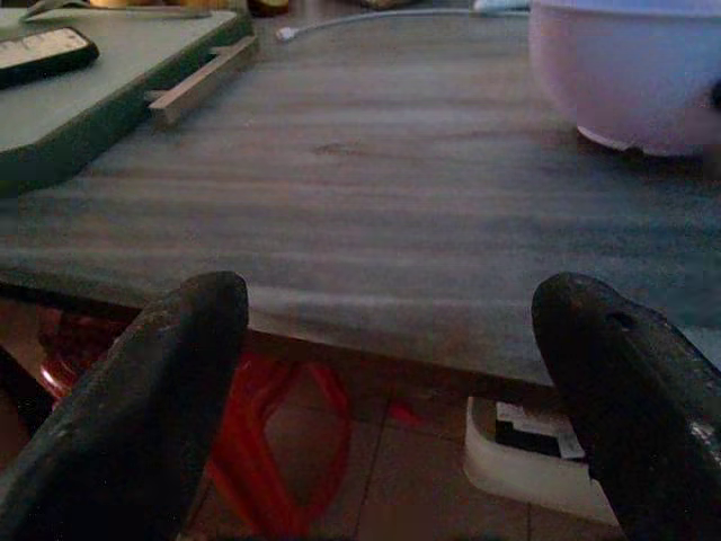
Query: Work out which of the bowl at 631,80 and the tabletop at 338,202 is closer to the camera.
Result: bowl
Query: Give an estimate of the distance between the bowl at 631,80 and the tabletop at 338,202. I need it in inches. Just the number.
Result: 4.7
Query: What is the distance between pixel 318,117 and pixel 451,123, measured point to point, in inches? Just the number.
Result: 3.0
Query: Where along the depth axis is pixel 268,487, counting from the camera, in inches? Just the number.
Result: 20.7
Query: Pixel 641,319 or pixel 283,347: which one is nearer the camera?
Result: pixel 641,319
Query: Can you tell how far pixel 336,41 is from the camera, in inches? Just the number.
Result: 14.5
Query: What's the range from the camera to pixel 451,123, in inches? Just the number.
Result: 9.8
Query: How far away does pixel 528,271 sit from the point where this was shot, in inches? Just the number.
Result: 6.5
